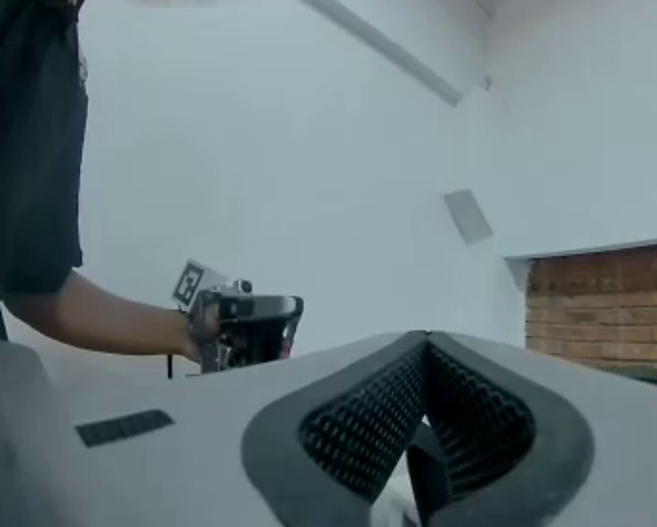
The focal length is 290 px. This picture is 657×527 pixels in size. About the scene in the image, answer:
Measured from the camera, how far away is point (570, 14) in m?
0.72

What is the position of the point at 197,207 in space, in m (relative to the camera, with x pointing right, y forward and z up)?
(-0.329, 0.737, 0.127)

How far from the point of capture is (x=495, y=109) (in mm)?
1088

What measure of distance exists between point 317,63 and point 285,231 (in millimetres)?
589

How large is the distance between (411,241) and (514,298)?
0.49 meters

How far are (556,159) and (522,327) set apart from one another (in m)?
0.69

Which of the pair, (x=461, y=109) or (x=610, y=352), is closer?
(x=610, y=352)

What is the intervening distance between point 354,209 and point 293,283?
0.961 feet

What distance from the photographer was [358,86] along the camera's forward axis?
932mm

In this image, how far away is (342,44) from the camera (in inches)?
35.87

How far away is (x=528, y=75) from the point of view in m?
0.93

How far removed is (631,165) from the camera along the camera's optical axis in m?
0.54

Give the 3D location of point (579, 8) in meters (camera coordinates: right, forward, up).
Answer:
(1.102, 0.664, 1.203)

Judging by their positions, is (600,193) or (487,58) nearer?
(600,193)

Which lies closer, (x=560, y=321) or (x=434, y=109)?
(x=560, y=321)

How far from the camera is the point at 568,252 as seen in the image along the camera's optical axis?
0.76 meters

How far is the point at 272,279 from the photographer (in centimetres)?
80.8

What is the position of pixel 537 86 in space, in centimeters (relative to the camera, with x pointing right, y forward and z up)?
(88.3, 88.1, 77.3)

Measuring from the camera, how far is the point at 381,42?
0.96m

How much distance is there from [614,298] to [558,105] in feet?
2.66

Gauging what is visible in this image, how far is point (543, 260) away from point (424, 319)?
21.00 inches
